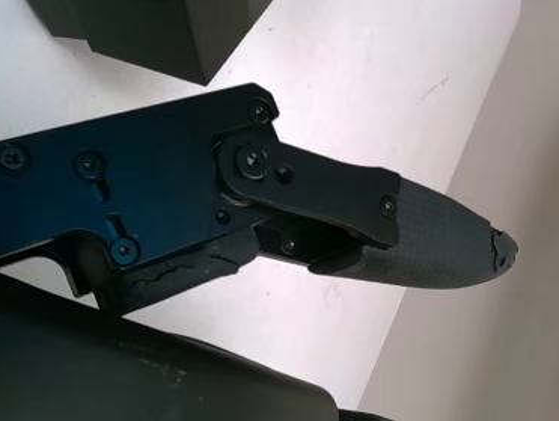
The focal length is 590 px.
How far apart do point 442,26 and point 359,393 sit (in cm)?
40.2

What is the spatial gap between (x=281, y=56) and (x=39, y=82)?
0.15 m

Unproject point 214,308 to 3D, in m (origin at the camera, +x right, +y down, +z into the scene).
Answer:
(-0.035, 0.054, 0.324)

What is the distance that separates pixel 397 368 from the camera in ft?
2.96

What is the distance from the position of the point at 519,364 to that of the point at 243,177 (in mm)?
900

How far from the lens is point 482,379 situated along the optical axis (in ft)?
2.87

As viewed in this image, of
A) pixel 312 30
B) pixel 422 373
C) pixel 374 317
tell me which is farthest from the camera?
pixel 422 373

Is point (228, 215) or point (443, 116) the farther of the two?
point (443, 116)

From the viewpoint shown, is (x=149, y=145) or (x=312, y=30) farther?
(x=312, y=30)

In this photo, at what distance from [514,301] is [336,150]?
63.4 centimetres

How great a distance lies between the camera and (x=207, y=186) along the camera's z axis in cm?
8.6

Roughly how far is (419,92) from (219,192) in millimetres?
504

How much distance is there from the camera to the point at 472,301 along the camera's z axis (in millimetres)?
938

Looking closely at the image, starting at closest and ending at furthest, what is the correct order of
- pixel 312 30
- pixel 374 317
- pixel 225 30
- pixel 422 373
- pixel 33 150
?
pixel 33 150, pixel 225 30, pixel 312 30, pixel 374 317, pixel 422 373

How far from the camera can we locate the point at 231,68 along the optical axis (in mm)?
282

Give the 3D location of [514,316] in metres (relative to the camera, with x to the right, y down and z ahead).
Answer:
(0.370, 0.166, 0.912)

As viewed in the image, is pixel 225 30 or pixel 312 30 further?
pixel 312 30

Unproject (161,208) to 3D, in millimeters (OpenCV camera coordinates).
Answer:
(-16, 0, 82)

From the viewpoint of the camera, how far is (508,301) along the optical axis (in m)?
0.93

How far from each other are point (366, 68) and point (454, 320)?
1.998ft

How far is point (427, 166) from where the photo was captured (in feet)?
2.16

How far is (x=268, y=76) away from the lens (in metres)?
0.31

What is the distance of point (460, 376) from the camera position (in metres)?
0.88
